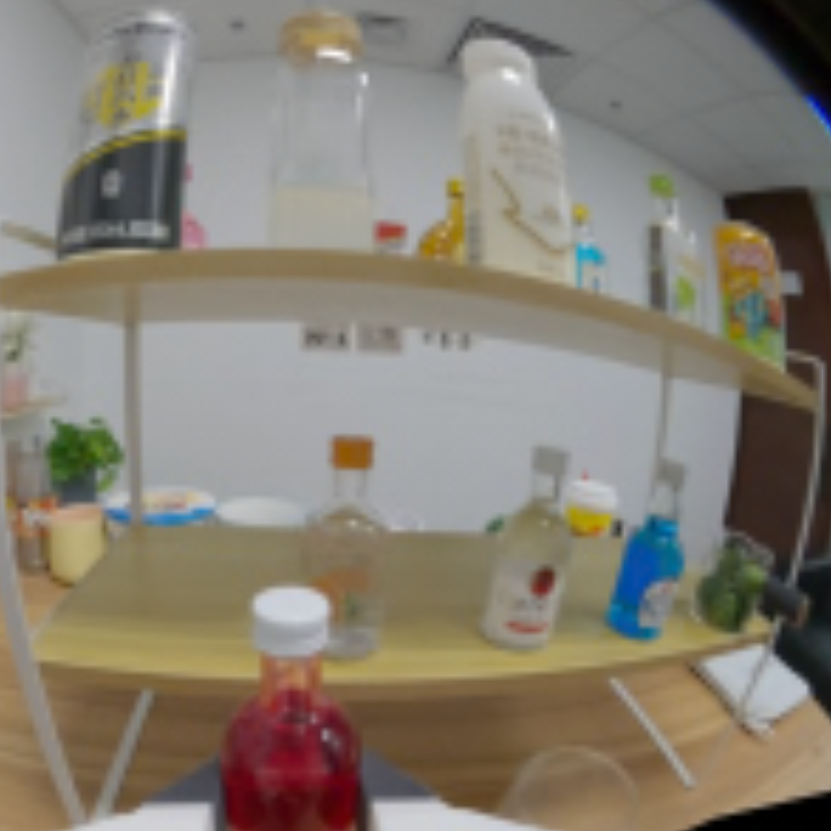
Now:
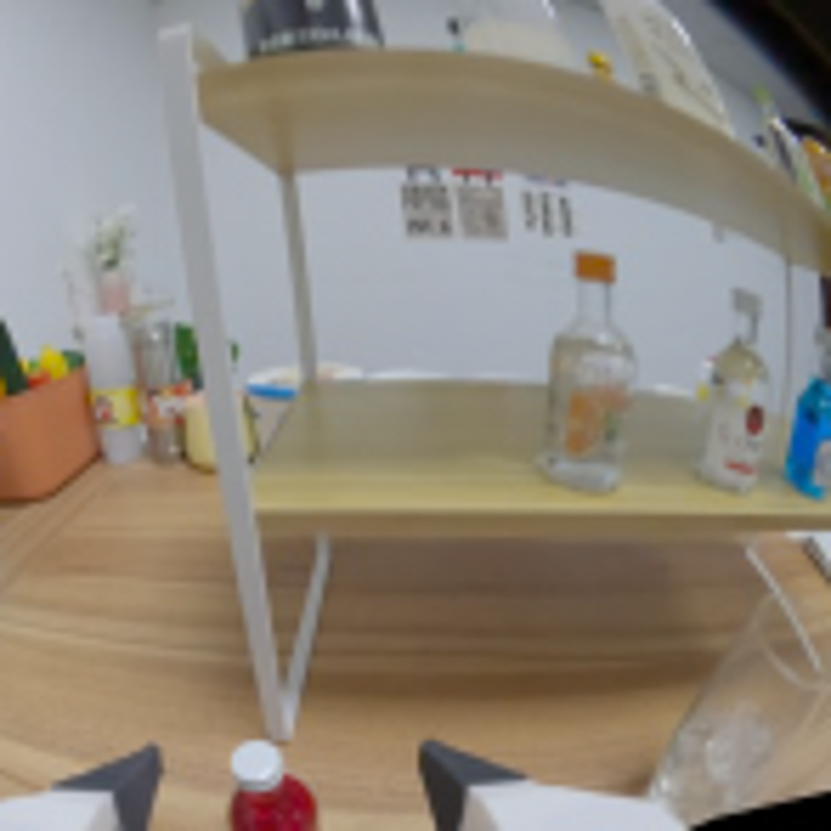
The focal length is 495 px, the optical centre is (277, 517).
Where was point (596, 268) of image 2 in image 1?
[355, 454]
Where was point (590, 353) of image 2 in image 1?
[336, 537]
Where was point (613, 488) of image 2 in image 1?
[369, 656]
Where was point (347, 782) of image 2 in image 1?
out of view
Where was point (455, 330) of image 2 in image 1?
hidden
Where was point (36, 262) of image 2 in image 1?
out of view
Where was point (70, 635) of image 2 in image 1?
out of view
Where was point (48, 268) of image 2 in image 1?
out of view
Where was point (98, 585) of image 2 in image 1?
out of view
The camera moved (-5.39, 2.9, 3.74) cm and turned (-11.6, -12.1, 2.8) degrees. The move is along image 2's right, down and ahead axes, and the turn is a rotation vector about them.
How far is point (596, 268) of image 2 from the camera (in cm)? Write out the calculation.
In image 1: (355, 454)
Lens distortion: too large to triangulate
Depth ≈ 14.1 cm
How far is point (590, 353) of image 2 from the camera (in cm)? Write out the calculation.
In image 1: (336, 537)
Lens distortion: too large to triangulate
Depth ≈ 15.1 cm
